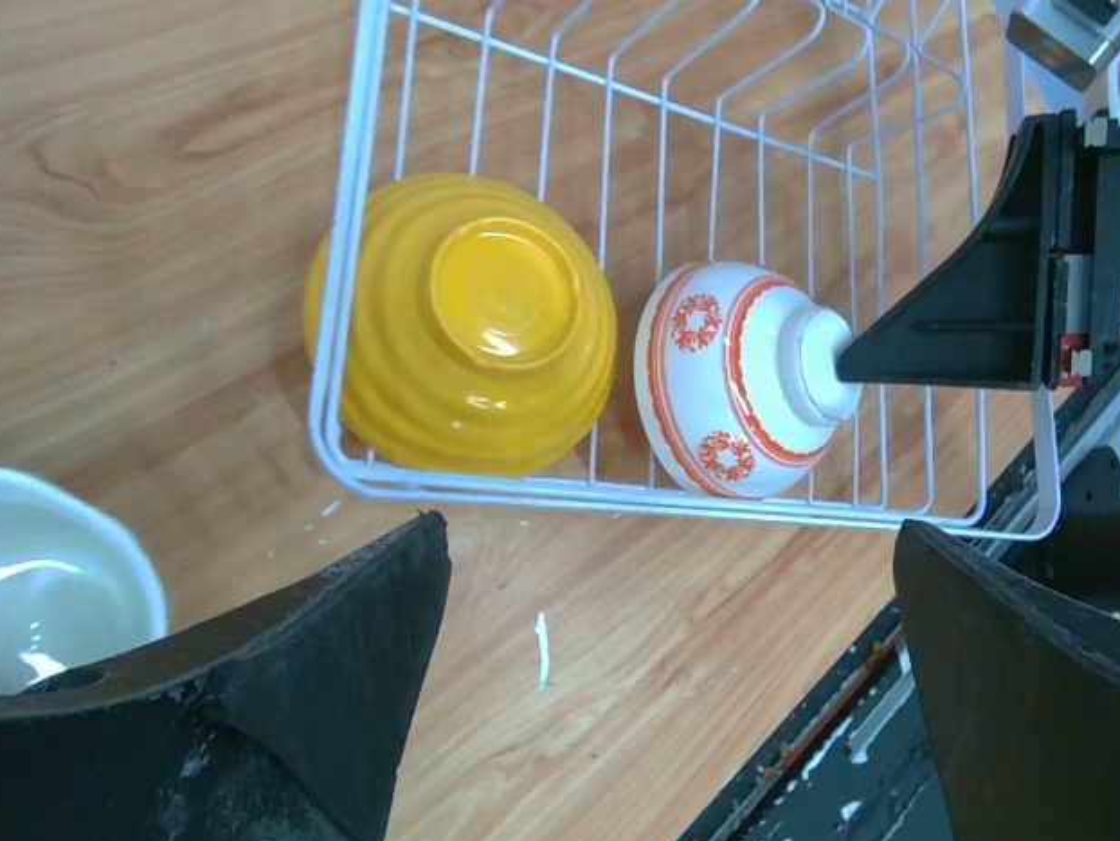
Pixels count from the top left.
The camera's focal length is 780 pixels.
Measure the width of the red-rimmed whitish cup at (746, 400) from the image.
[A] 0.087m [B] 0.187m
[A] 0.087m
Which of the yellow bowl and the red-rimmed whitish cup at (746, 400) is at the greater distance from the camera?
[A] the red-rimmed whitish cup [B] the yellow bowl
[A] the red-rimmed whitish cup
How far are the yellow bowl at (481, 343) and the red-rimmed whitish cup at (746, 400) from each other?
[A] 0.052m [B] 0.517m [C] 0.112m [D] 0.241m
[C] 0.112m
